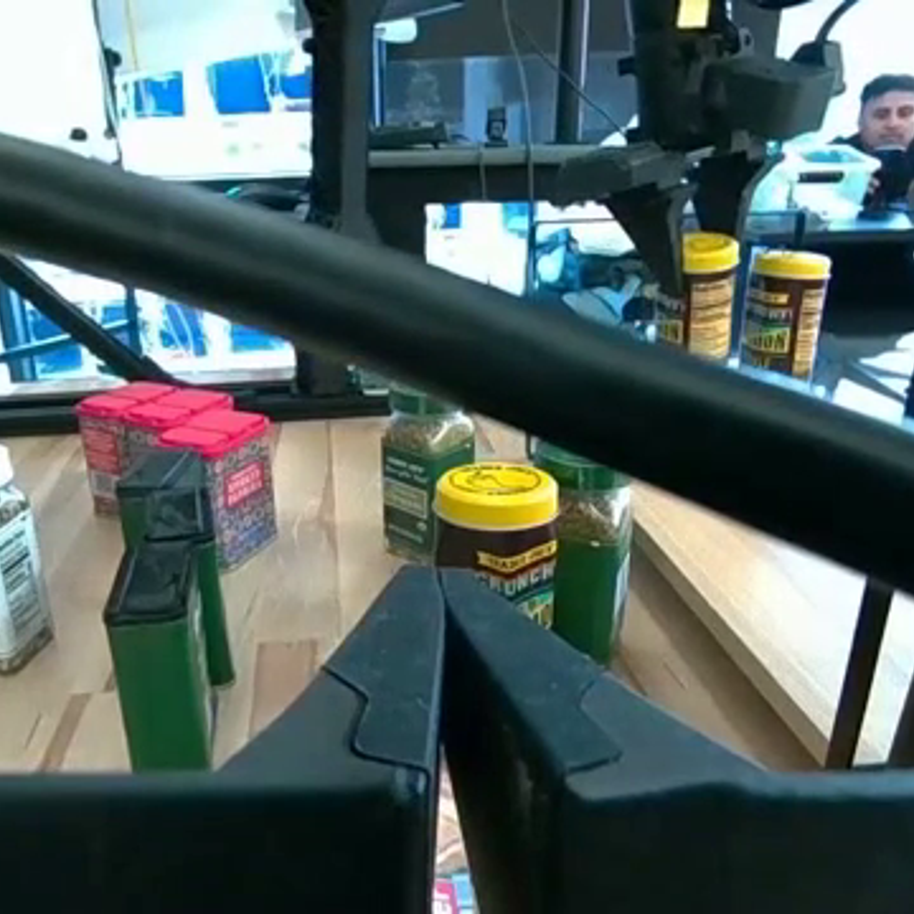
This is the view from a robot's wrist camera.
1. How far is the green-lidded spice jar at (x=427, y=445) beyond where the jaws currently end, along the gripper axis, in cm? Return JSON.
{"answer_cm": 32.8}
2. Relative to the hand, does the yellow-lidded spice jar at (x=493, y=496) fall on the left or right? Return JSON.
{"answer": "right"}
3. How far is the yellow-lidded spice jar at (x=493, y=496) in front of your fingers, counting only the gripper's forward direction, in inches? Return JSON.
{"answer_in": 7.8}
